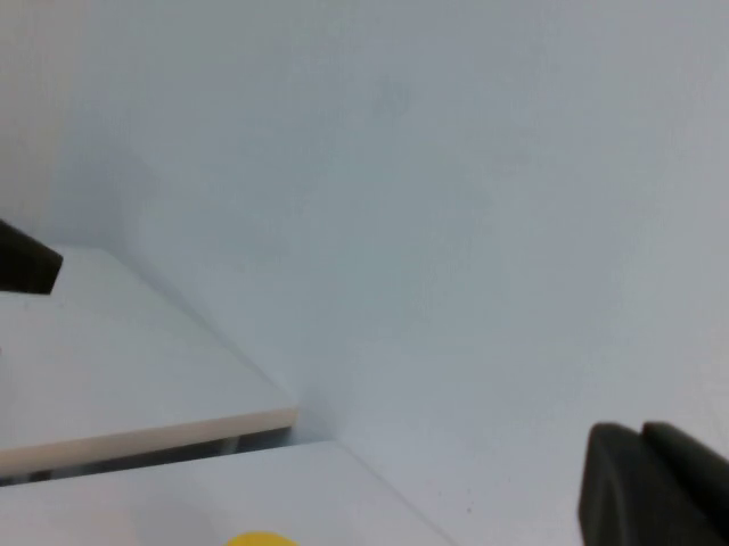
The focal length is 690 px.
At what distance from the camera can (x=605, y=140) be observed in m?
0.62

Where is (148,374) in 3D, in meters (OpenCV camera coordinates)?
(-0.274, 0.112, 0.890)

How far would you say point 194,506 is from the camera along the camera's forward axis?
0.66 metres

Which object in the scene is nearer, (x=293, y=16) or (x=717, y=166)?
(x=717, y=166)

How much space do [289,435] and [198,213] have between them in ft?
1.19

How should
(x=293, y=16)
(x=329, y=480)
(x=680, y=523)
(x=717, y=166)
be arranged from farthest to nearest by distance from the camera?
(x=293, y=16) > (x=329, y=480) > (x=717, y=166) > (x=680, y=523)

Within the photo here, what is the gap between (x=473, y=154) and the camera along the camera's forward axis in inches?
28.01

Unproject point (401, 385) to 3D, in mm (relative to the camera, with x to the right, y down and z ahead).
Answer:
(45, 112, 796)

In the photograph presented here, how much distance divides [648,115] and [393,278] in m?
0.32

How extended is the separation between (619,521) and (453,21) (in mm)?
698

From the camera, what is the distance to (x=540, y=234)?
66.1 cm

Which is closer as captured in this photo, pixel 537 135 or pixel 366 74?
pixel 537 135

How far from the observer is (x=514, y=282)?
0.69 metres

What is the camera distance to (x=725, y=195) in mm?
548

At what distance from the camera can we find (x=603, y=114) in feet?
2.03

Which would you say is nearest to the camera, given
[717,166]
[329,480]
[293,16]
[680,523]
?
[680,523]

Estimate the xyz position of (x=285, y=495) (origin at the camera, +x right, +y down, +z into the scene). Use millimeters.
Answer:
(-80, 215, 718)

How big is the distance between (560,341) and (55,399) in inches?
21.61

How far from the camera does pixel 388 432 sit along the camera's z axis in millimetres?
811

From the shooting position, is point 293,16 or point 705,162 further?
point 293,16

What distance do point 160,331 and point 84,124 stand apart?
18.51 inches

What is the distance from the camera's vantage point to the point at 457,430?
2.441ft

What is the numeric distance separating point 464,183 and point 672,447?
633 millimetres
